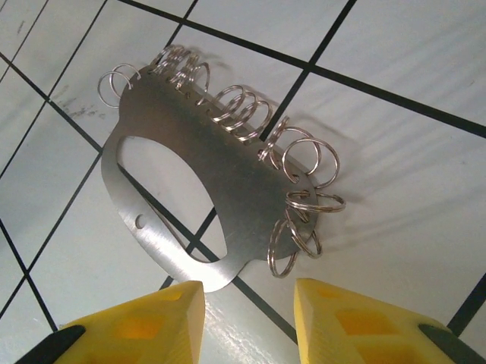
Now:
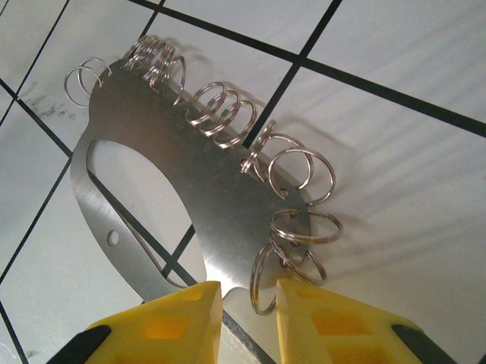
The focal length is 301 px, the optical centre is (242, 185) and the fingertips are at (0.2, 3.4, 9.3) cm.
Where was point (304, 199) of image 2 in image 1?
[312, 183]
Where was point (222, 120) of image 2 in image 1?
[241, 118]
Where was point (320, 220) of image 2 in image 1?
[326, 200]
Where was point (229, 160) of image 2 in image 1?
[247, 151]
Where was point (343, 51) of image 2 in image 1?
[347, 60]
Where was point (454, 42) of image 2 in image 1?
[443, 50]
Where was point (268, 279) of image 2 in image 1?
[282, 250]
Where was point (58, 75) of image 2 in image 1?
[88, 79]
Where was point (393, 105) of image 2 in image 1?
[388, 104]
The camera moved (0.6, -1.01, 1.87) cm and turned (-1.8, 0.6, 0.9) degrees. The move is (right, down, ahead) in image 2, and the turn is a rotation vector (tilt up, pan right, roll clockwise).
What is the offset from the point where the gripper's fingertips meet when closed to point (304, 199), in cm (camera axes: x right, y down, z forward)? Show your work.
Same point in image 1: (312, 183)
Lens distortion: small
Corrected for the turn = (312, 183) rotated by (1.8, -0.6, -0.9) degrees = (309, 172)
Parallax in y = 172 - 199 = -27 px
Pixels from centre = 172 - 185 = -13 px
Depth = (focal length * move down - pixels from centre * move ahead) / parallax = (301 * (-1.01) - (-13) * 1.87) / (-27) = (-304.01 - (-24.31)) / (-27) = -279.7 / (-27) = 10.4 cm
Right of the camera = (x - centre x) * depth / focal length = (304 - 242) * 10.4 / 301 = 2.1 cm
Down from the camera = (y - centre y) * depth / focal length = (199 - 185) * 10.4 / 301 = 0.5 cm
Offset = (right, down, depth) - fingertips = (2.1, 0.5, 10.4) - (0.2, 3.4, 9.3) = (1.9, -2.9, 1.1) cm
Is that point where the fingertips would close? no
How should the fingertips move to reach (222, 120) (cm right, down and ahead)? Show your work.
Same point in image 1: (241, 118)
Lens distortion: small
Corrected for the turn = (241, 118) rotated by (1.8, -0.6, -0.9) degrees = (237, 108)
Parallax in x = 237 - 222 = 15 px
Pixels from centre = 237 - 242 = -5 px
Depth = (focal length * move right - pixels from centre * move ahead) / parallax = (301 * 0.6 - (-5) * 1.87) / 15 = (180.6 - (-9.35)) / 15 = 189.95 / 15 = 12.7 cm
Right of the camera = (x - centre x) * depth / focal length = (222 - 242) * 12.7 / 301 = -0.8 cm
Down from the camera = (y - centre y) * depth / focal length = (120 - 185) * 12.7 / 301 = -2.7 cm
Offset = (right, down, depth) - fingertips = (-0.8, -2.7, 12.7) - (0.2, 3.4, 9.3) = (-1.0, -6.1, 3.4) cm
Is that point where the fingertips would close? no
